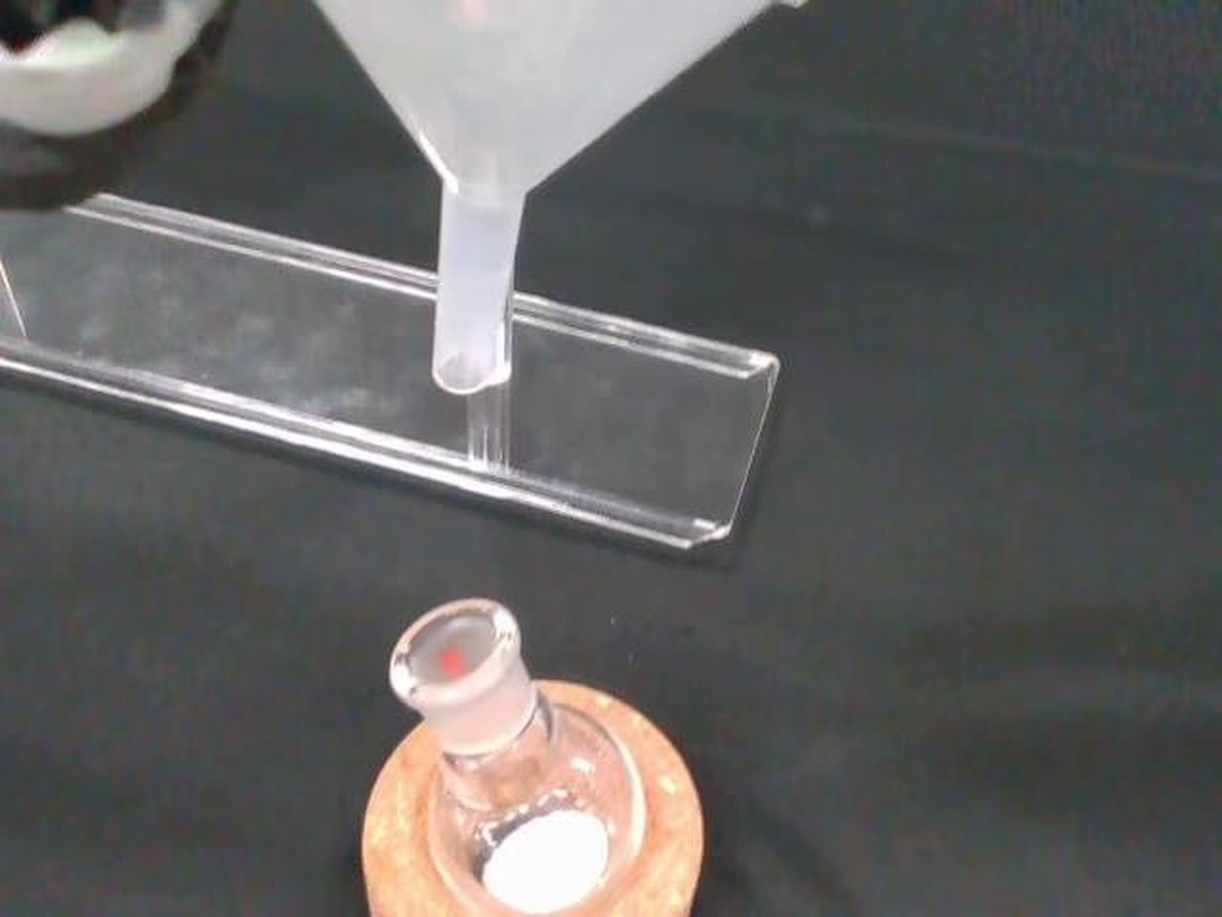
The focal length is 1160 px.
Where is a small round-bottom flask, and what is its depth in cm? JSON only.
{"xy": [537, 807], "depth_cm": 25.0}
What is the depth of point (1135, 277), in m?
0.504
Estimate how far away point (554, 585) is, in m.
0.352
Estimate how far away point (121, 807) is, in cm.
29.0
